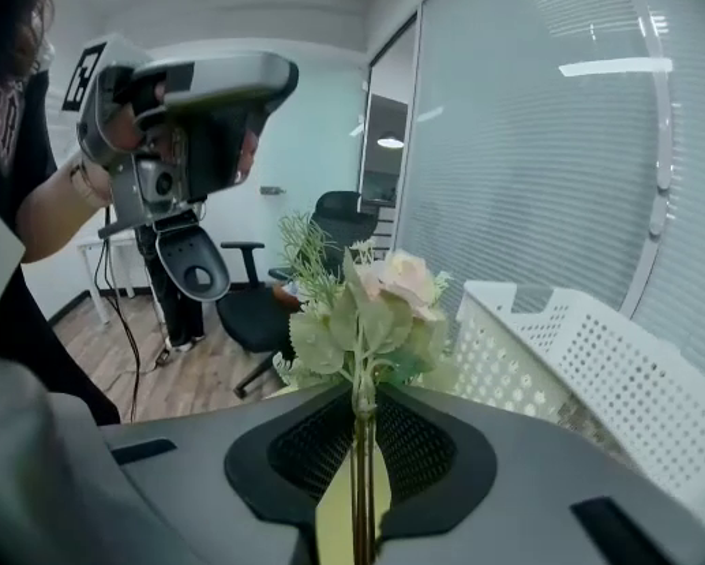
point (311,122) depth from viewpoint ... 60.8 inches.
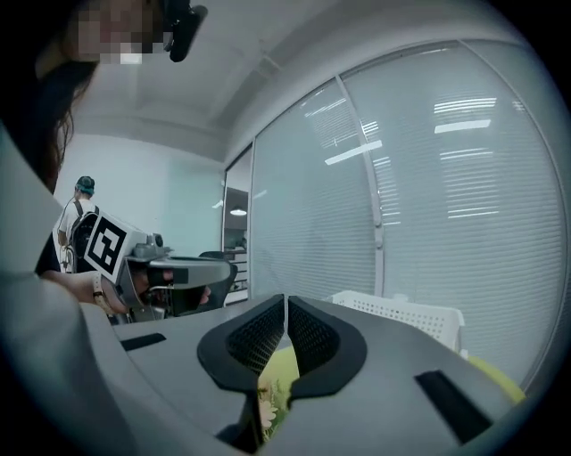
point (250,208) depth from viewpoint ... 52.9 inches.
